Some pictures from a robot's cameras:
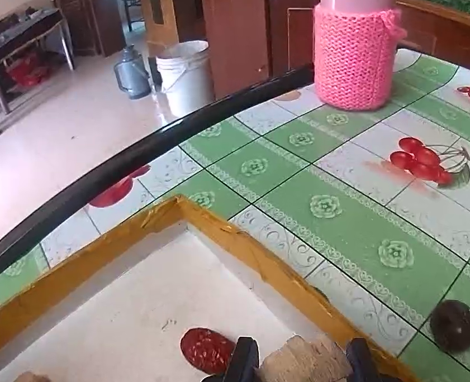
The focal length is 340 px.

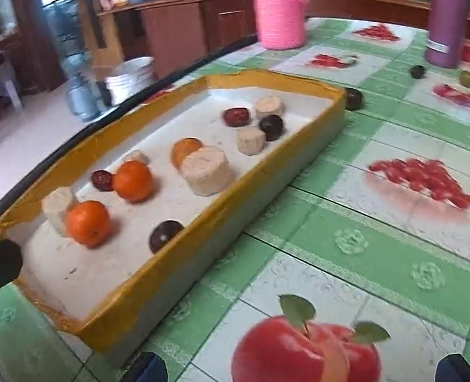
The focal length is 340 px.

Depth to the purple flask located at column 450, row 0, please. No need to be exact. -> It's about 380 millimetres away.
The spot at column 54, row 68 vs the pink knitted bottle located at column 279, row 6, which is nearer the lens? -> The pink knitted bottle located at column 279, row 6.
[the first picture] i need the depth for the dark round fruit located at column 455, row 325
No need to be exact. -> Its depth is about 130 millimetres.
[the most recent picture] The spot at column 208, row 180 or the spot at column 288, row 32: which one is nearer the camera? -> the spot at column 208, row 180
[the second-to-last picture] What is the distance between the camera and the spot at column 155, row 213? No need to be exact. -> 201 millimetres, roughly.
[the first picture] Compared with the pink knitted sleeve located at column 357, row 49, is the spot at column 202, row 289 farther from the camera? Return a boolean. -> false
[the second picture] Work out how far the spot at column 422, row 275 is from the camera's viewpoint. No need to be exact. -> Around 190 millimetres.
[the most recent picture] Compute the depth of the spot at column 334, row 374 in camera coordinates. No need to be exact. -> It's roughly 155 millimetres from the lens.
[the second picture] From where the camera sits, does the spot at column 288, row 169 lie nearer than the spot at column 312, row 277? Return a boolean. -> false
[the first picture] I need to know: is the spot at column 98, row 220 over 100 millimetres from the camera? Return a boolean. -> true
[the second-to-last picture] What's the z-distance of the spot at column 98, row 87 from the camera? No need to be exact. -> I'd say 2593 millimetres.
